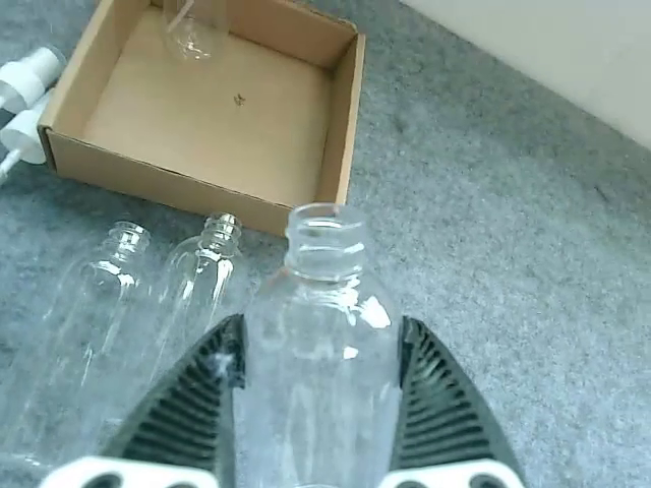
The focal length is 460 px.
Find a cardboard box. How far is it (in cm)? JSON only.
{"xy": [140, 122], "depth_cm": 27.7}
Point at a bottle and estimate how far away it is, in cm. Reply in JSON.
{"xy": [82, 381], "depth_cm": 21.6}
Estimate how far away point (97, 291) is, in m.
0.233
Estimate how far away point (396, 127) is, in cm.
35.4
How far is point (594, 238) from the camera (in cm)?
38.8
